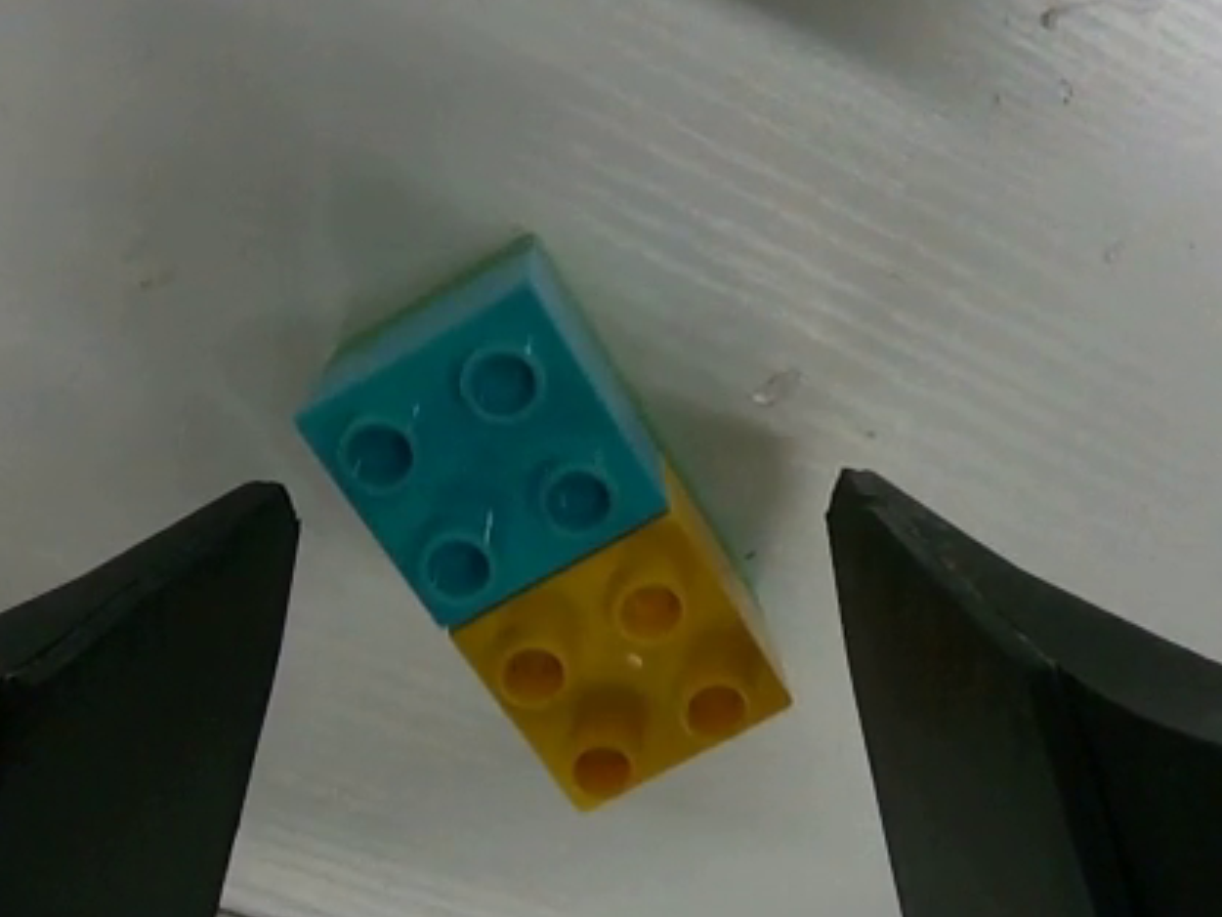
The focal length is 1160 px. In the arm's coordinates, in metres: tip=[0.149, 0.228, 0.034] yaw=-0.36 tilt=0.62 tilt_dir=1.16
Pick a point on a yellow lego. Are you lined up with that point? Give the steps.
Yellow lego: pixel (640, 666)
Spot straight below the gripper: (559, 500)
Error right in the picture ≈ 0.010 m
Error up in the picture ≈ -0.017 m
Picture right, in the arm's axes = (cos(yaw), sin(yaw)) = (cos(-0.36), sin(-0.36)) = (0.936, -0.352)
Picture up, in the arm's axes = (-sin(yaw), cos(yaw)) = (0.352, 0.936)
Move = error right × picture right + error up × picture up = 0.010 × (0.936, -0.352) + (-0.017) × (0.352, 0.936) = (0.003, -0.019) m
Target = tip + move = (0.149, 0.228) + (0.003, -0.019) = (0.152, 0.209) m
Distance to move = √(0.003² + (-0.019)²) = 0.019 m
Lined up (within 0.02 m)? 0.019 < 0.02, so yes
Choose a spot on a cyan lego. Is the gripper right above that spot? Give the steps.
Cyan lego: pixel (479, 446)
Spot straight below the gripper: (559, 500)
Error right in the picture ≈ -0.009 m
Error up in the picture ≈ 0.013 m
Picture right, in the arm's axes = (cos(yaw), sin(yaw)) = (cos(-0.36), sin(-0.36)) = (0.936, -0.352)
Picture up, in the arm's axes = (-sin(yaw), cos(yaw)) = (0.352, 0.936)
Move = error right × picture right + error up × picture up = -0.009 × (0.936, -0.352) + 0.013 × (0.352, 0.936) = (-0.004, 0.015) m
Target = tip + move = (0.149, 0.228) + (-0.004, 0.015) = (0.145, 0.243) m
Distance to move = √((-0.004)² + 0.015²) = 0.016 m
Lined up (within 0.02 m)? 0.016 < 0.02, so yes
